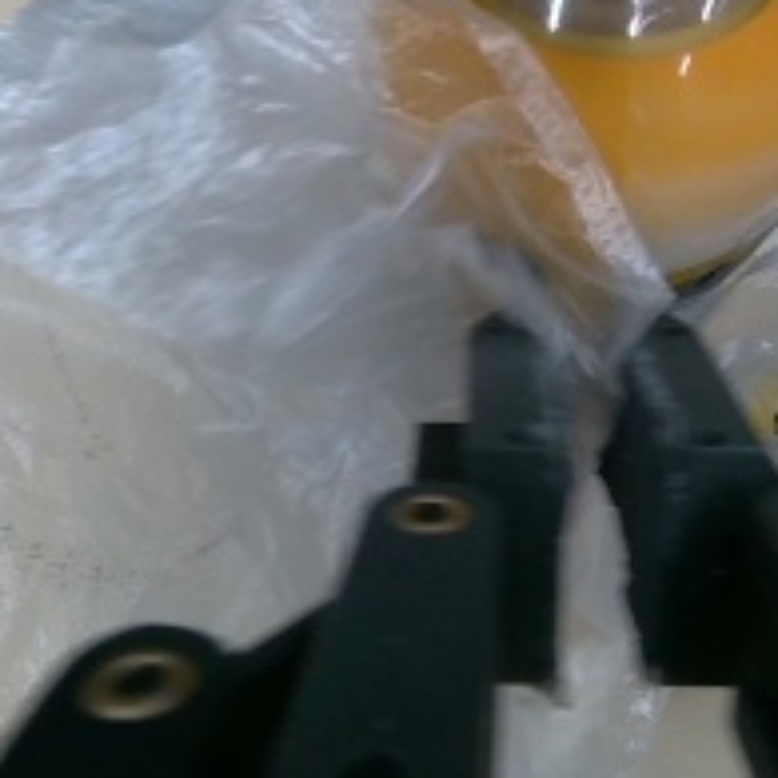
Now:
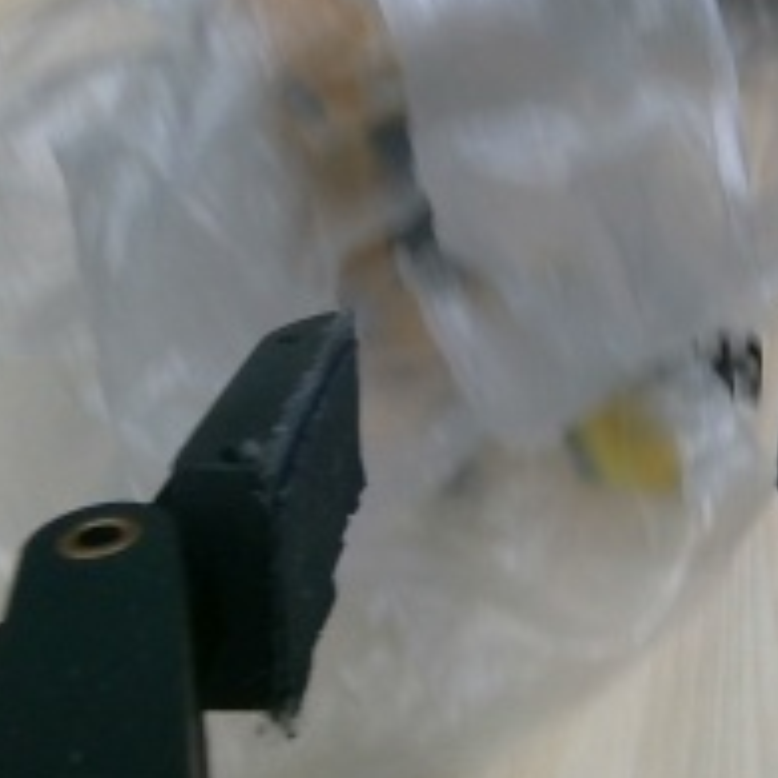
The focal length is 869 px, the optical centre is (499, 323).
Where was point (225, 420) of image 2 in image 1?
on the gripper
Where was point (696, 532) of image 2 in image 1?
out of view
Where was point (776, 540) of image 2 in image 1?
out of view
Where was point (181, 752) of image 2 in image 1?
on the gripper
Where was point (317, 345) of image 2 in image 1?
on the gripper
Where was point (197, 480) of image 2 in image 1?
on the gripper
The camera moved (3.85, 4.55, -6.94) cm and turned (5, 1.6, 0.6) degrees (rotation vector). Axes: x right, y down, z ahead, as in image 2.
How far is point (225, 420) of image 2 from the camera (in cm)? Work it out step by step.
Same point in image 1: it moves with the camera, so can't triangulate
Estimated depth ≈ 7.9 cm
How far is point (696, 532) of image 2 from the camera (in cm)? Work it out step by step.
Same point in image 1: out of view, so can't triangulate
Estimated depth ≈ 24.4 cm
